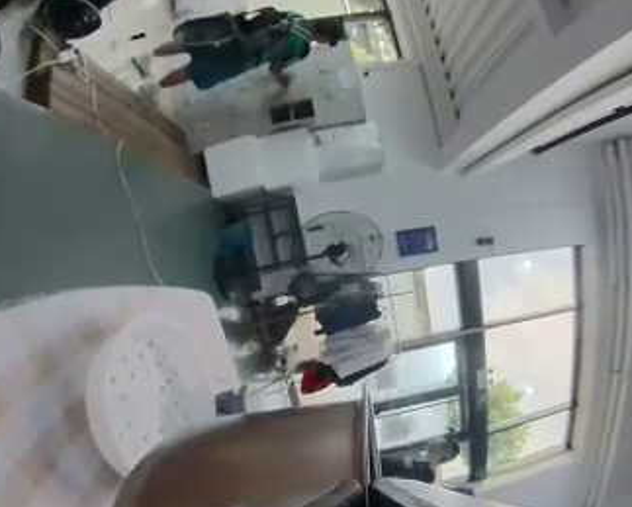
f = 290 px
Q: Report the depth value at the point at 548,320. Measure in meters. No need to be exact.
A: 3.32
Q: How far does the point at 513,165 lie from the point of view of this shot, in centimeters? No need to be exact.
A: 313
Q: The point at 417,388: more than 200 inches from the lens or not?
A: no
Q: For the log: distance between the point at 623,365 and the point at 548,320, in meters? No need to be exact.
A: 1.30
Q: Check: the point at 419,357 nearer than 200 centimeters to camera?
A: no
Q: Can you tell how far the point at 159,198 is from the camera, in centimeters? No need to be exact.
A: 185
